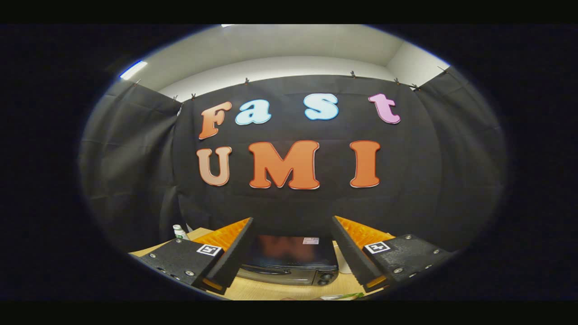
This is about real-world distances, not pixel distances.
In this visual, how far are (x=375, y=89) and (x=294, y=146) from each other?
724 millimetres

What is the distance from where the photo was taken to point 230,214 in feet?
2.823

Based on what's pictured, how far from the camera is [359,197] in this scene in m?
0.735

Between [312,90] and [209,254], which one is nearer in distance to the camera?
[209,254]

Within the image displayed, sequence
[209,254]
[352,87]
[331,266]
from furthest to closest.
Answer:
[352,87]
[331,266]
[209,254]

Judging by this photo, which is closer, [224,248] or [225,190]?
[224,248]

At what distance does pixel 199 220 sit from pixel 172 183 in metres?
0.439

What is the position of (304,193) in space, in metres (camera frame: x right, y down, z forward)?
(0.065, 0.153, 0.782)

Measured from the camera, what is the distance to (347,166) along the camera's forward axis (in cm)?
74.8

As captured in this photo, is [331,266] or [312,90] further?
[312,90]

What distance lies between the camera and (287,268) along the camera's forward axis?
1.095 feet

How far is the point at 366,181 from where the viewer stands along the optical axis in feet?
2.397

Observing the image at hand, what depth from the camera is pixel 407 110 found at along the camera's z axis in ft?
2.290

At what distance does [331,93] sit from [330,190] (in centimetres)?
66.4

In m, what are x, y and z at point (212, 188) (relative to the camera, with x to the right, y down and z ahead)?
(-0.546, 0.159, 0.892)

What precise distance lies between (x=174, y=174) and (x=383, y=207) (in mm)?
1559

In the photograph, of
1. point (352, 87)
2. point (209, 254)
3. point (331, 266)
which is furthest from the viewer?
point (352, 87)

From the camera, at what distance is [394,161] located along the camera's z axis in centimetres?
70.8

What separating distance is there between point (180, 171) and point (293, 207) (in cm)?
96.1

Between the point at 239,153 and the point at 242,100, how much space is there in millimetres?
425

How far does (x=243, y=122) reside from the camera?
858mm

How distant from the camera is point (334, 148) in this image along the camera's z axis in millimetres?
761

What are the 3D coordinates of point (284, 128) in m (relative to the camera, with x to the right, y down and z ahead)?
(-0.047, -0.261, 0.809)
